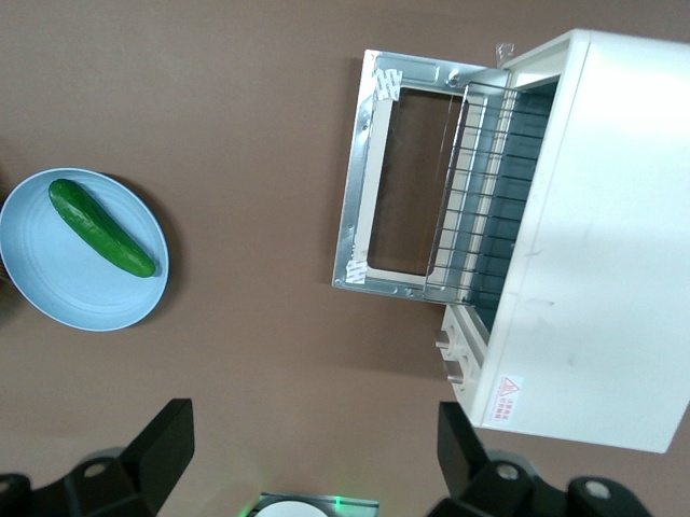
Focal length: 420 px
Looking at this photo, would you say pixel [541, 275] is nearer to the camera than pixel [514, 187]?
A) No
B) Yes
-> B) Yes
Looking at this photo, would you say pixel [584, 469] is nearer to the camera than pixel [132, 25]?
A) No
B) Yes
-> A) No
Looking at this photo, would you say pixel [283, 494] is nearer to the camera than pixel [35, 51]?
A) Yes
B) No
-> B) No
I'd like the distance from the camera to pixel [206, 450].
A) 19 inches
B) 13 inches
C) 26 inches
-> C) 26 inches
